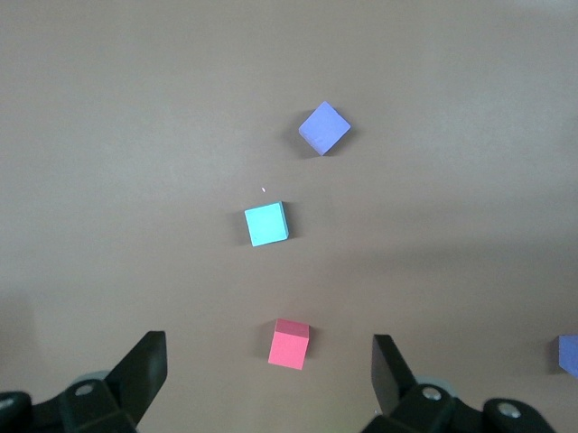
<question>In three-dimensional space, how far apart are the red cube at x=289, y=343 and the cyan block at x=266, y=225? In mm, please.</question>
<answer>211</answer>
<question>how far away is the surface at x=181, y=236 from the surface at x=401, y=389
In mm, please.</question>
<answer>584</answer>
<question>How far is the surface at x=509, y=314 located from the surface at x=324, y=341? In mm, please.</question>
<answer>350</answer>
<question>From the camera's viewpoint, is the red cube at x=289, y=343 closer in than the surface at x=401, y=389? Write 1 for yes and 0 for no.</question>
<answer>0</answer>
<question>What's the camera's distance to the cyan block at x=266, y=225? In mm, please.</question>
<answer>581</answer>
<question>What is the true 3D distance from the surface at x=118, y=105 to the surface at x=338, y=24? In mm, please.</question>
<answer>410</answer>
